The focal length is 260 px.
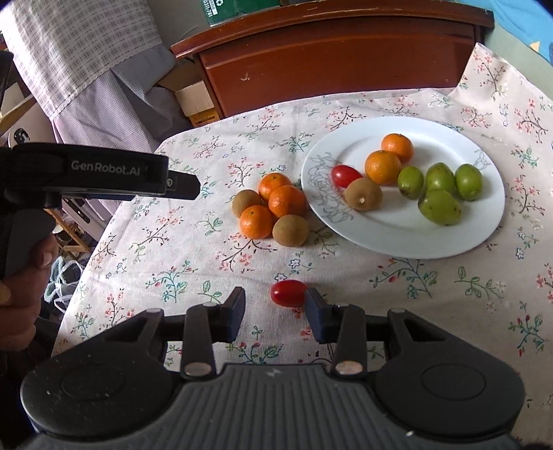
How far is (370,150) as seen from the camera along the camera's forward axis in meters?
0.258

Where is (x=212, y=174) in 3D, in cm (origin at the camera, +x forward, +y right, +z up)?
(32.2, -7.8, 7.6)

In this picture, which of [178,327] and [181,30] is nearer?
[178,327]

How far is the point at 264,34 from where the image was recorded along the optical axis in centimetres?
28.5

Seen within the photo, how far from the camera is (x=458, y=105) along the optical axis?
264 millimetres

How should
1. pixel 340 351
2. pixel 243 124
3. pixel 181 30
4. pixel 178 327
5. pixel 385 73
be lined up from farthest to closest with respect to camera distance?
pixel 181 30 → pixel 243 124 → pixel 385 73 → pixel 178 327 → pixel 340 351

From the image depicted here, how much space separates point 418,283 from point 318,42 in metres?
0.330

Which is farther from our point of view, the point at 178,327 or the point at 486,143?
the point at 486,143

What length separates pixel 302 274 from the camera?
19.3 centimetres

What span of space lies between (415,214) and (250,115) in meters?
0.308

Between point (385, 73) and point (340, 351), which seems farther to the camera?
point (385, 73)

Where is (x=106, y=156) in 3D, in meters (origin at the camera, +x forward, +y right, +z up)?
(0.094, -0.074, 0.034)

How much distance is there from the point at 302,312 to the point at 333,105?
0.979 feet

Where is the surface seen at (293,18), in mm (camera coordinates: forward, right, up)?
(251, 27, 281)

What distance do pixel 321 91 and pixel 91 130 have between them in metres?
0.521

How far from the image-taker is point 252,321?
179mm

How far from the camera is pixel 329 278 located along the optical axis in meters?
0.185

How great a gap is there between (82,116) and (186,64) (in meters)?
0.348

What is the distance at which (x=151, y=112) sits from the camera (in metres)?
0.499

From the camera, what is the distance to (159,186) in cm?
11.6

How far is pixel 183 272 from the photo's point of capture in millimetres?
228

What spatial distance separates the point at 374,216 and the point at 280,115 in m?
0.240

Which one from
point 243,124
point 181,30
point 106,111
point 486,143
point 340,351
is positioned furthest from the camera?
point 181,30
